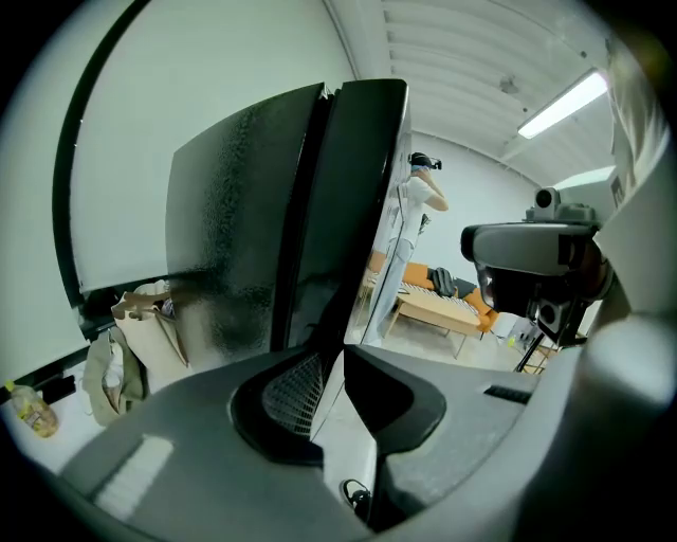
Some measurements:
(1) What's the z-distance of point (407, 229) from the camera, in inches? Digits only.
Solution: 42.6
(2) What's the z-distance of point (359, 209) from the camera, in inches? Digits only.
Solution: 3.8
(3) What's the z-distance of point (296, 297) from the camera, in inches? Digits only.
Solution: 4.0
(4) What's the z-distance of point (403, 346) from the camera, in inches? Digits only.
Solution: 58.4
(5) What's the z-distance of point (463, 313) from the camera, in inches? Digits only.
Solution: 58.3
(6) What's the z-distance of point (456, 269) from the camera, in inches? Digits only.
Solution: 86.6
